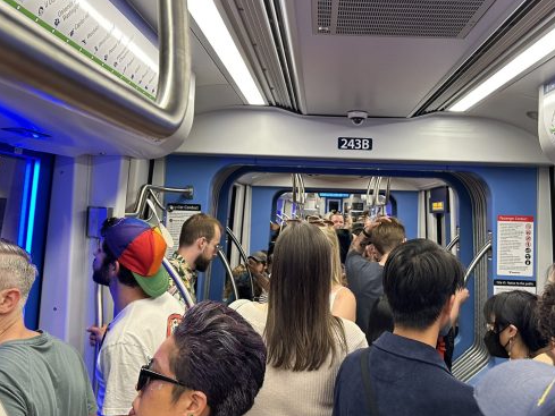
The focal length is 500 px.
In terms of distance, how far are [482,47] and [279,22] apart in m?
1.03

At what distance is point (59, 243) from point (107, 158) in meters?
0.57

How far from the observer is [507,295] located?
2.00 metres

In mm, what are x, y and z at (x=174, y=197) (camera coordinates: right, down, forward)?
(-888, -91, 4466)

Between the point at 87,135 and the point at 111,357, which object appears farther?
the point at 87,135

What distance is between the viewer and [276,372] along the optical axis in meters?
1.73

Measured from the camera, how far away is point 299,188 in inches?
298

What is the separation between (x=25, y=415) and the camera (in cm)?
145

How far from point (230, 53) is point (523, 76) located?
5.60 ft

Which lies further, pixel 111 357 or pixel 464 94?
pixel 464 94

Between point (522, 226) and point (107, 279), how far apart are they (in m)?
3.34

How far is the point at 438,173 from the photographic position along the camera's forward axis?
4.95 metres

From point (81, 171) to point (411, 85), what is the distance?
211cm

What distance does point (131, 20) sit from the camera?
85.4 inches

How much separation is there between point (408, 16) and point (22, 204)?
2.26 m

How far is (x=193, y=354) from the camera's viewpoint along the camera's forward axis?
3.99 ft

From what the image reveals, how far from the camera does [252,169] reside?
205 inches

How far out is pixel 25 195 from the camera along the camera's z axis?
293 centimetres

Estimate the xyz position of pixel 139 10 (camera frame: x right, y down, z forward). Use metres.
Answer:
(-0.61, -0.88, 2.29)

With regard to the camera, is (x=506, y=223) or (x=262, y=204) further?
(x=262, y=204)

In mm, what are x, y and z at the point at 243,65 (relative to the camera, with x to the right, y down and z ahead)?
(-200, -858, 3026)

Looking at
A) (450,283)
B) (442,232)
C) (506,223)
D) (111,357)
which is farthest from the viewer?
(442,232)

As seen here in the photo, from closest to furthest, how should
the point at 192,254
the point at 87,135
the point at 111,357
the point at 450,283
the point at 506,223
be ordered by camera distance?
the point at 450,283
the point at 111,357
the point at 87,135
the point at 192,254
the point at 506,223
